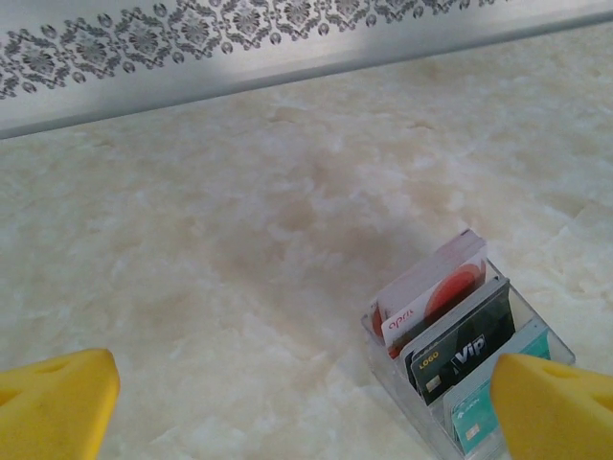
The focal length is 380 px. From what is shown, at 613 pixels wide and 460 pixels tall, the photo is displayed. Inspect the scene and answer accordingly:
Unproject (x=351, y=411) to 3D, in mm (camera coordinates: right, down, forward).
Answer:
(38, 132, 278)

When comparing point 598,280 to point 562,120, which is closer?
point 598,280

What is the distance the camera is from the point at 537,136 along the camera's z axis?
1.307ft

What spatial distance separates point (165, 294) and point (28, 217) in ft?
0.636

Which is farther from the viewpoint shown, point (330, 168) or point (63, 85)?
point (63, 85)

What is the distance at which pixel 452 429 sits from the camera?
23.3 centimetres

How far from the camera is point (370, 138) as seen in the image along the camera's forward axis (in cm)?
41.5

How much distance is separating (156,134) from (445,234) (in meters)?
0.342

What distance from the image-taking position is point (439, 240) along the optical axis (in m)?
0.344

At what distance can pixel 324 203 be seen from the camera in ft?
1.234

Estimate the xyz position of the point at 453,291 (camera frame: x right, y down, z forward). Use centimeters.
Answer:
(10.2, 3.9, 25.1)

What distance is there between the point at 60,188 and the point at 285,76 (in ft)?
0.984

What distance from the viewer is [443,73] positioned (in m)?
0.461

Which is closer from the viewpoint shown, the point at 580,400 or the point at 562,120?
the point at 580,400

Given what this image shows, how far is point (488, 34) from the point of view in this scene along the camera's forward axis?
49.7 centimetres

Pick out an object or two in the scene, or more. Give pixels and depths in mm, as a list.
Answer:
- rack (383, 356): 251 mm

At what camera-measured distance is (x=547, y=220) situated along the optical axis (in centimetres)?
34.5

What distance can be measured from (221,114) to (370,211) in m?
0.222
